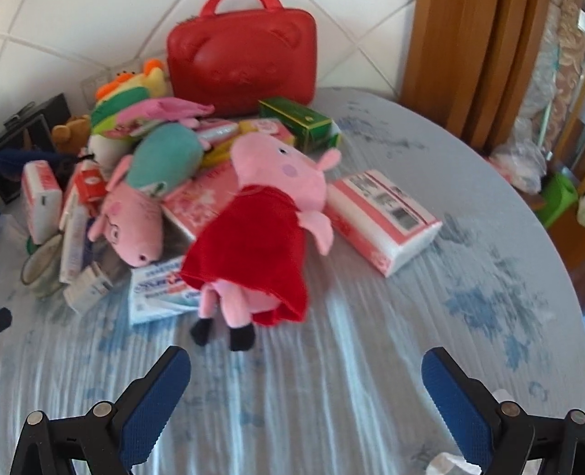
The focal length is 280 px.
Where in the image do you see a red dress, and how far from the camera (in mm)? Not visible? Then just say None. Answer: x=262, y=237, 225 mm
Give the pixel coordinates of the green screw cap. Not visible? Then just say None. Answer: None
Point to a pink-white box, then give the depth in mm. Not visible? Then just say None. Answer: x=380, y=219, 284 mm
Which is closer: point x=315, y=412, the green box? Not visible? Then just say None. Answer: Point x=315, y=412.
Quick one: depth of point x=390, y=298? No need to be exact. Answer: ~279 mm.
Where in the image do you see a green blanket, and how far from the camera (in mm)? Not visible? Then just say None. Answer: None
